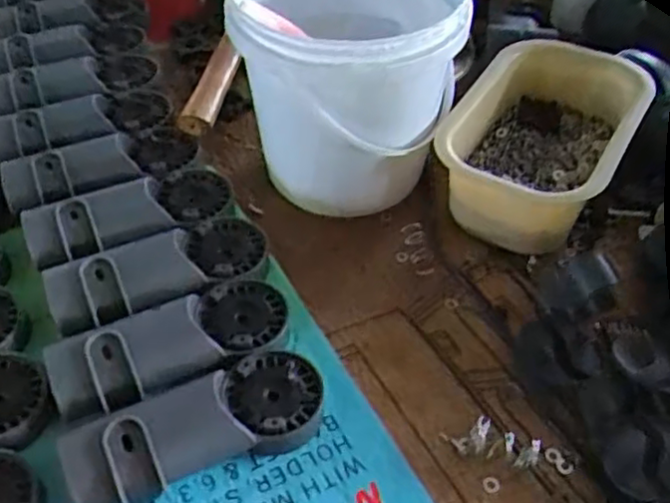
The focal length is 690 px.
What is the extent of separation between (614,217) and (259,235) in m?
0.296

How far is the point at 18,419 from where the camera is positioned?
0.439 metres

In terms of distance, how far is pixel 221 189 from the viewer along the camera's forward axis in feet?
1.921

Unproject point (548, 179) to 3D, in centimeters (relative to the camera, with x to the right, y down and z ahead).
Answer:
(18.0, -6.1, 58.2)

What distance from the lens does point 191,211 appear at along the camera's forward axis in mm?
561

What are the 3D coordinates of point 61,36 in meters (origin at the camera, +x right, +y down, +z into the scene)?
(-0.289, -0.227, 0.727)

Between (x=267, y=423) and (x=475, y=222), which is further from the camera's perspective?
(x=475, y=222)

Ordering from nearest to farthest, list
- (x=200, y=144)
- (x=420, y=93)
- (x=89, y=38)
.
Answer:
(x=420, y=93) < (x=200, y=144) < (x=89, y=38)

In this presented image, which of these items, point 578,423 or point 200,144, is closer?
point 578,423

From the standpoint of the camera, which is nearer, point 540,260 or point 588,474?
point 588,474

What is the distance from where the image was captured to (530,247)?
1.777 ft

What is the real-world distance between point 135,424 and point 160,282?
121mm

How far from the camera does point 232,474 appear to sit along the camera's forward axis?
1.423 feet

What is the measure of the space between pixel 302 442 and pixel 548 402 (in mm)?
168

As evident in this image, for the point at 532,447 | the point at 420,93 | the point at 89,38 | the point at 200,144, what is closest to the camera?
the point at 532,447

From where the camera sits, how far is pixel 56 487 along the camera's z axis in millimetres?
424

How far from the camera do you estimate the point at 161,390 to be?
1.468ft

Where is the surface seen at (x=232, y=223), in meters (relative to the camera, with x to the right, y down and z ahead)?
(-0.083, -0.023, 0.561)

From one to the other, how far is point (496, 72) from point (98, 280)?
0.373 metres

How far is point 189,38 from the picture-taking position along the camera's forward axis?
2.595ft

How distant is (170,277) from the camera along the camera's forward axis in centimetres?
50.7

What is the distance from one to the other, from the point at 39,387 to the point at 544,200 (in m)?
0.370

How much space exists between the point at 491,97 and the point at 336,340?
256 mm
